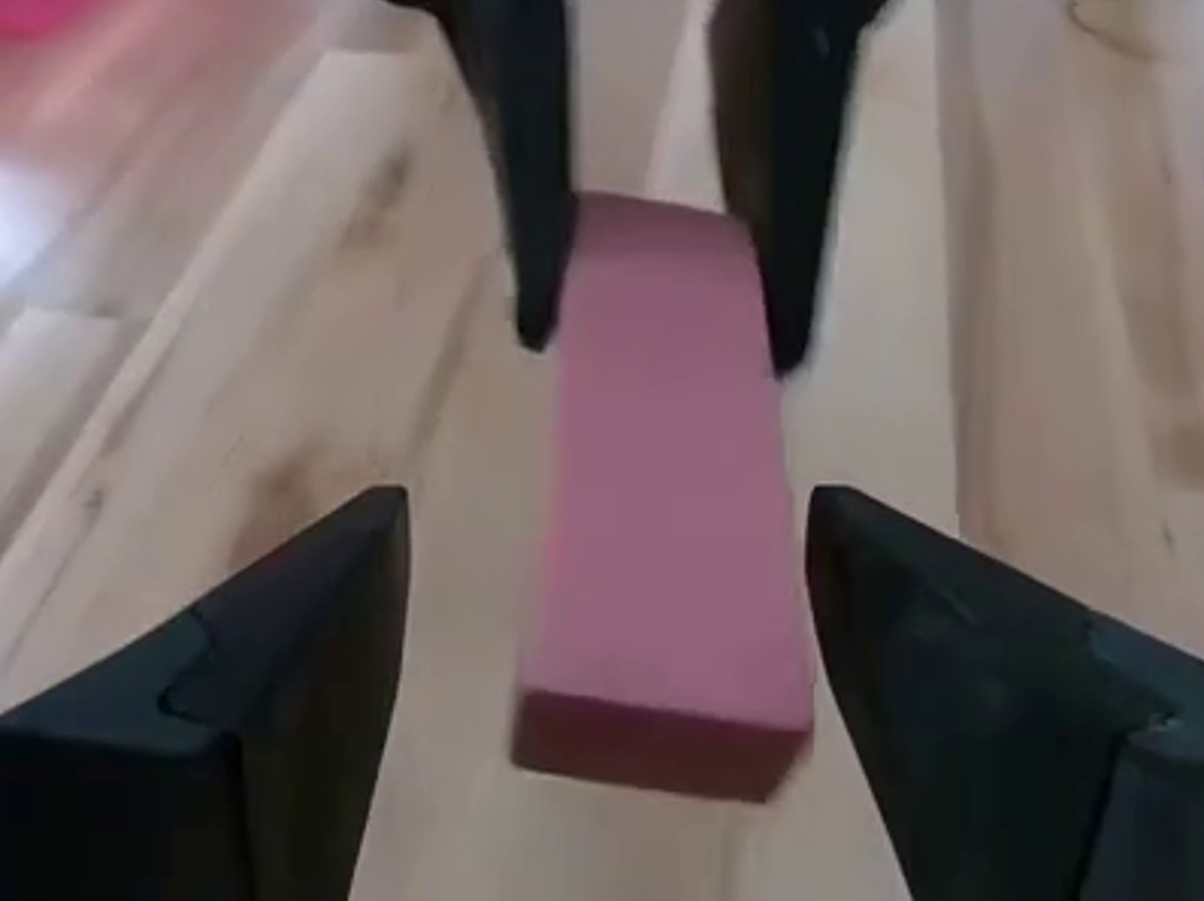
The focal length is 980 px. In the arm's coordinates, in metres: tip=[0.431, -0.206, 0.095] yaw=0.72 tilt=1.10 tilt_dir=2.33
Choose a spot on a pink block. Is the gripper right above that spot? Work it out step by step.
Pink block: pixel (667, 654)
Going straight down, the gripper lands at: (621, 537)
Offset right in the image ~ 0.003 m
Offset up in the image ~ -0.021 m
Image right, in the arm's axes = (cos(yaw), sin(yaw)) = (cos(0.72), sin(0.72)) = (0.752, 0.659)
Image up, in the arm's axes = (-sin(yaw), cos(yaw)) = (-0.659, 0.752)
Move = offset right * image right + offset up * image up = 0.003 * (0.752, 0.659) + (-0.021) * (-0.659, 0.752) = (0.016, -0.014) m
Goal = tip + move = (0.431, -0.206) + (0.016, -0.014) = (0.447, -0.220) m
Distance to move = sqrt(0.016**2 + (-0.014)**2) = 0.021 m
Lined up (within 0.02 m)? 0.021 >= 0.02, so no
